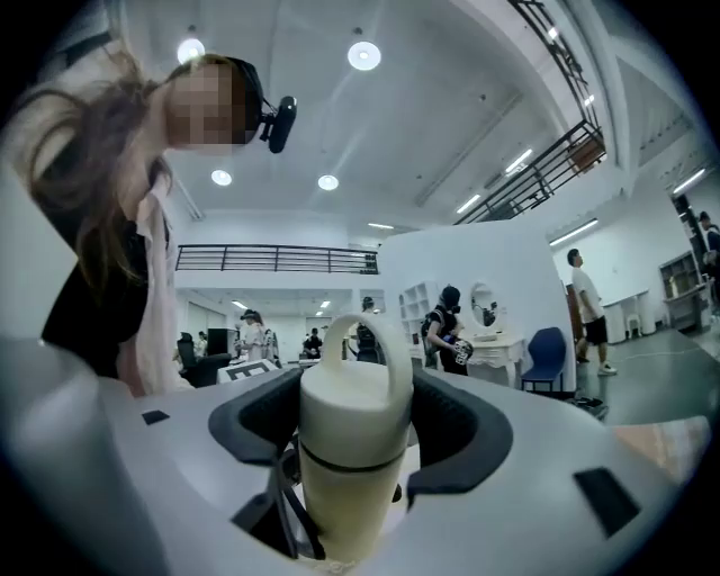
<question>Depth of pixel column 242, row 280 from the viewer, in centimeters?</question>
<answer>About 390.1cm</answer>
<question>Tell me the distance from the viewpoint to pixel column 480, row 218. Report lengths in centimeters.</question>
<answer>About 357.9cm</answer>
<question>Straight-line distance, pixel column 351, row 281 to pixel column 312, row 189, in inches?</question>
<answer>About 135.8in</answer>
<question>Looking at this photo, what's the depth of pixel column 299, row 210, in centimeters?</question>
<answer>About 526.1cm</answer>
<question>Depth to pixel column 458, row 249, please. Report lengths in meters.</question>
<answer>About 2.486m</answer>
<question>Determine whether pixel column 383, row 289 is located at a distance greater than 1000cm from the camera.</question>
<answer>No</answer>
